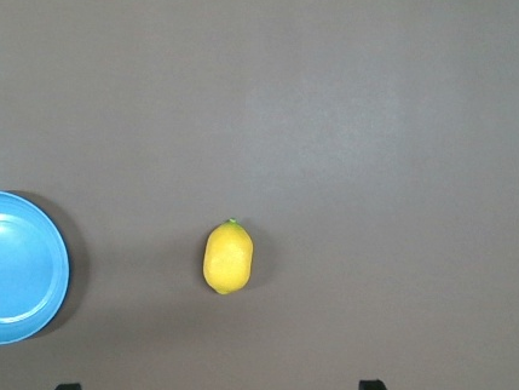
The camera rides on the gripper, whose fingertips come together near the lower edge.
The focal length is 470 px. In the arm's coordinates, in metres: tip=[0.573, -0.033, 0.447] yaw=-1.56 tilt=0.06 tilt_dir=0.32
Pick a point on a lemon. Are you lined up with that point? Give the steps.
Lemon: pixel (230, 245)
Spot straight below the gripper: (247, 248)
Error right in the picture ~ -0.019 m
Error up in the picture ~ 0.004 m
Picture right, in the arm's axes = (cos(yaw), sin(yaw)) = (cos(-1.56), sin(-1.56)) = (0.011, -1.000)
Picture up, in the arm's axes = (-sin(yaw), cos(yaw)) = (1.000, 0.011)
Move = error right * picture right + error up * picture up = -0.019 * (0.011, -1.000) + 0.004 * (1.000, 0.011) = (0.004, 0.019) m
New position = tip + move = (0.573, -0.033) + (0.004, 0.019) = (0.577, -0.014) m
Length of the move = sqrt(0.004**2 + 0.019**2) = 0.019 m
Lined up (within 0.02 m)? 0.019 < 0.02, so yes
